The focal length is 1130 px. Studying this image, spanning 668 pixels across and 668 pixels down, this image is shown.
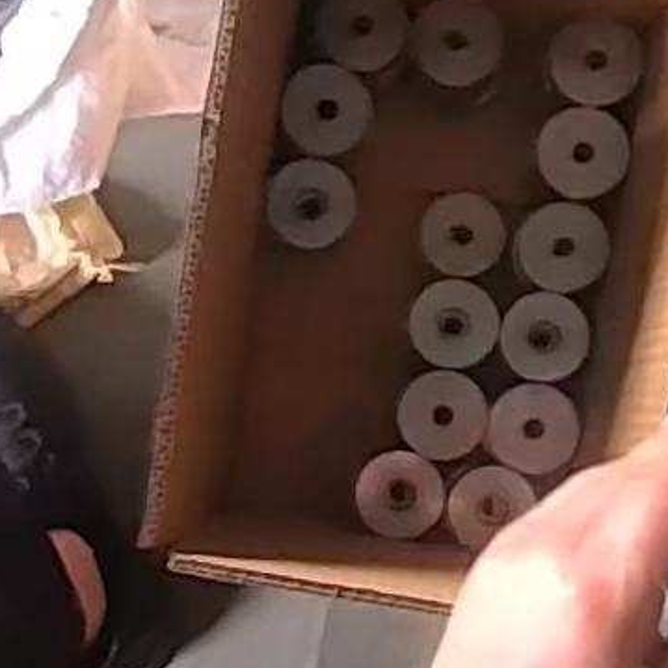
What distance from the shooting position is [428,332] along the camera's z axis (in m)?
0.614

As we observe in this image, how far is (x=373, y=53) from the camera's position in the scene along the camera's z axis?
612mm

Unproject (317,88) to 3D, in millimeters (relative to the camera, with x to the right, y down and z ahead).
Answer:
(-9, -126, 602)

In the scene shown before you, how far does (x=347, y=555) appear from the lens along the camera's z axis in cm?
58.9

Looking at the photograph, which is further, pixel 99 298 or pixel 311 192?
pixel 99 298

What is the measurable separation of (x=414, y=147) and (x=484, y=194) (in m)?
0.049

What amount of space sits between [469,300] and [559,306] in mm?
49

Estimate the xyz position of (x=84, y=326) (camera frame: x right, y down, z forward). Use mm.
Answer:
(-148, -3, 673)

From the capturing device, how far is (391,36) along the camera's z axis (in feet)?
2.026

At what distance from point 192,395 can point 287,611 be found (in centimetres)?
25.8

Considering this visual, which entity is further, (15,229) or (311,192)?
(15,229)

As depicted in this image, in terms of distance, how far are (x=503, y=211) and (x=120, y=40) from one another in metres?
0.250

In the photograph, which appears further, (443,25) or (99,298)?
(99,298)

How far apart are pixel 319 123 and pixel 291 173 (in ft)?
0.098

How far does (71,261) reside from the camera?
2.212 feet

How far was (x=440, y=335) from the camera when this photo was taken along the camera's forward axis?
0.614 meters

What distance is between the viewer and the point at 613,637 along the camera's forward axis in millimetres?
263

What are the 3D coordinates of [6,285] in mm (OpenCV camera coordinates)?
(-194, -27, 674)

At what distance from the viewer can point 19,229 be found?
685mm

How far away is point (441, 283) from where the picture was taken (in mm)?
619

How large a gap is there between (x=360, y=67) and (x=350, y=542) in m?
0.251
